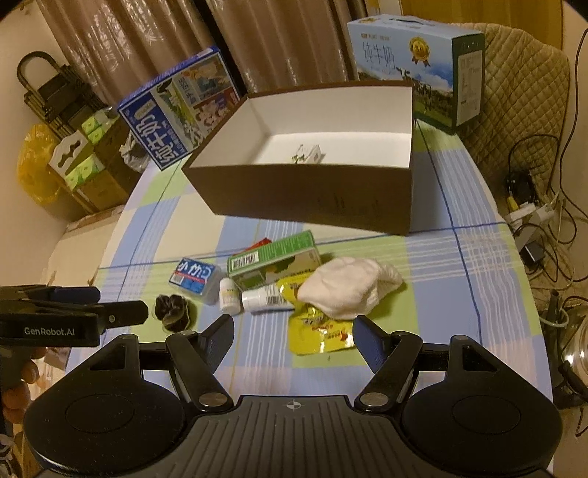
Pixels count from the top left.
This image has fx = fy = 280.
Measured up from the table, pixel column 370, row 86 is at 10.9 centimetres.
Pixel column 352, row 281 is 5.6 centimetres above the table.
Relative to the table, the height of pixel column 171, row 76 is 21.9 centimetres.
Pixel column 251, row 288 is 1.5 centimetres above the table.
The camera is 30.9 centimetres above the table.
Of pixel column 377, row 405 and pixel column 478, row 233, pixel column 377, row 405 is higher.
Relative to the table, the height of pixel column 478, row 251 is 0.0 centimetres.
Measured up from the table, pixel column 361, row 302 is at 4.6 centimetres.
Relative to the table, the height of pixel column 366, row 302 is 4.1 centimetres.
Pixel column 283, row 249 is 5.1 centimetres above the table.
